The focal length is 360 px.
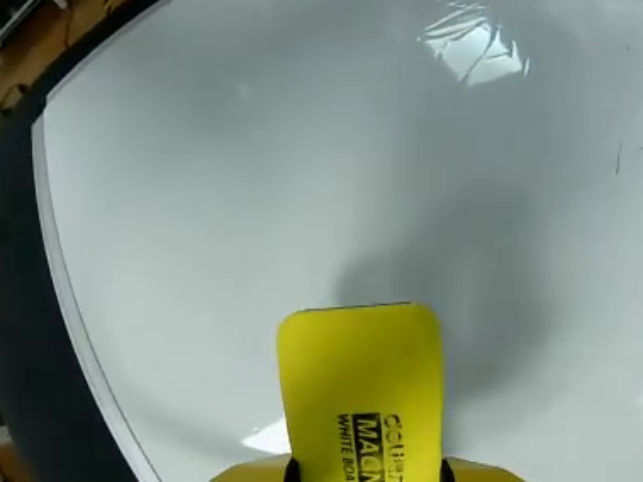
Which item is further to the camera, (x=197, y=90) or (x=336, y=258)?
(x=197, y=90)

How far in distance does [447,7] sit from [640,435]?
29.7 centimetres

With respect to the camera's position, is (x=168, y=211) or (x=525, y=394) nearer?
(x=525, y=394)

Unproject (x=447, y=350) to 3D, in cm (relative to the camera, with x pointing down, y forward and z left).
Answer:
(5.0, 15.2, -5.8)

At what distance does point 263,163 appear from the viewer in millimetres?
186

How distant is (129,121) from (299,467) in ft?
0.761

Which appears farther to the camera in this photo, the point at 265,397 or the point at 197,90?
the point at 197,90

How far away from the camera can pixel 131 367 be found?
176 mm

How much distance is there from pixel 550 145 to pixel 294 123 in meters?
0.141

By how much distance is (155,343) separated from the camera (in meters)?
0.176

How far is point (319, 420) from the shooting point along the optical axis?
0.088 m

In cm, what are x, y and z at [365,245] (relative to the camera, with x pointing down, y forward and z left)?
(0.2, 16.8, -2.1)

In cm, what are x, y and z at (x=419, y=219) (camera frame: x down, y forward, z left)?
(-1.1, 16.7, -4.7)

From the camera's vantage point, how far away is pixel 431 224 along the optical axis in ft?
0.544

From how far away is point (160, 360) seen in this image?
174 mm

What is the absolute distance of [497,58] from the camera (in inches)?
7.15

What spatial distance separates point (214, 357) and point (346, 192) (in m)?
0.105

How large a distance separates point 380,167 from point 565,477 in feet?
0.637

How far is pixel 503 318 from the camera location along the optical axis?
15.1cm

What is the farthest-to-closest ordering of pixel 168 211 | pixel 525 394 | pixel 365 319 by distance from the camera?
pixel 168 211 > pixel 525 394 > pixel 365 319

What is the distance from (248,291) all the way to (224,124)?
0.320 ft

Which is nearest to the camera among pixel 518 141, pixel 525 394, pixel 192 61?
pixel 525 394

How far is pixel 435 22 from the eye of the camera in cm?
19.3
